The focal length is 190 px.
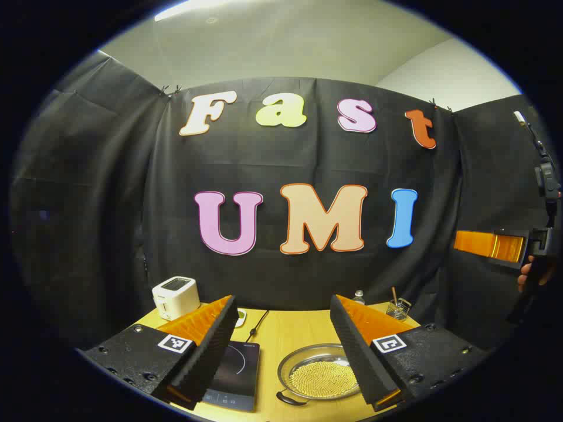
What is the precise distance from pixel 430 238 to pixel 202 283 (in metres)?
1.108

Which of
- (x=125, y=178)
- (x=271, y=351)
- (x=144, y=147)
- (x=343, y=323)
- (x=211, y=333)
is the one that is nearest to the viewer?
(x=211, y=333)

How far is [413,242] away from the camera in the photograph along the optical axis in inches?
27.66

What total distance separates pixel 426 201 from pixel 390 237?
28.3cm

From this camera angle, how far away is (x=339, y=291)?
73.4 centimetres

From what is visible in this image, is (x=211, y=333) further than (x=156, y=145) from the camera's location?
No

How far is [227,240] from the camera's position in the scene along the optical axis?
76.1 cm

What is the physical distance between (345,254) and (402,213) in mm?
326

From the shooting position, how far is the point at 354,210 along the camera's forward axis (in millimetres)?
710

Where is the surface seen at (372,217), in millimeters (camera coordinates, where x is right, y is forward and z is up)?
(378, 714, -30)

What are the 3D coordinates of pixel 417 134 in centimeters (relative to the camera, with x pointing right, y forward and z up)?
(67.3, 67.7, 43.9)

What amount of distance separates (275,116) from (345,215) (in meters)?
0.585

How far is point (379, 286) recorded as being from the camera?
2.365 feet

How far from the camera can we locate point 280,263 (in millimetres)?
748

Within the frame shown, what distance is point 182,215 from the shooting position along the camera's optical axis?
77.8 cm

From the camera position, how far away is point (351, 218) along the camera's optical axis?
0.712 metres

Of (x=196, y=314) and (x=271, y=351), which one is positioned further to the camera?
(x=271, y=351)
